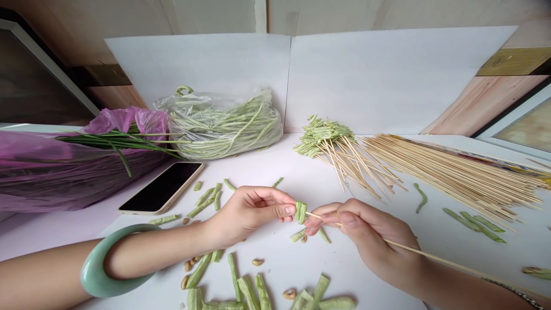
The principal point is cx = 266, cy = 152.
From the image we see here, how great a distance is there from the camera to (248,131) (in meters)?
0.354

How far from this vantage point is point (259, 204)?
18.7 cm

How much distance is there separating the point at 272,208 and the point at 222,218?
5.7 centimetres

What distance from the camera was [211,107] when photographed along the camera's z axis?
316 mm

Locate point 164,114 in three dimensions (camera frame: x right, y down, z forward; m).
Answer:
(-0.237, -0.118, 0.310)

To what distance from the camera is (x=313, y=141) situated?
37.5cm

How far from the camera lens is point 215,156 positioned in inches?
13.72

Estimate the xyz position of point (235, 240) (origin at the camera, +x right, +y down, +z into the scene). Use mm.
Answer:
(-34, 123, 142)

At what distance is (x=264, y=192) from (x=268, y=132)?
10.17 inches

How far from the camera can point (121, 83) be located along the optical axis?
44.5cm

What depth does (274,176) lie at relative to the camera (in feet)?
0.985

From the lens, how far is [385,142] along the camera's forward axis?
16.67 inches

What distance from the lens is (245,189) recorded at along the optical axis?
0.571ft

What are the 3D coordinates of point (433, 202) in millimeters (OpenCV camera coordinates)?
(294, 116, 236)

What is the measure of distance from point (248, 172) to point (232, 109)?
20.7 cm
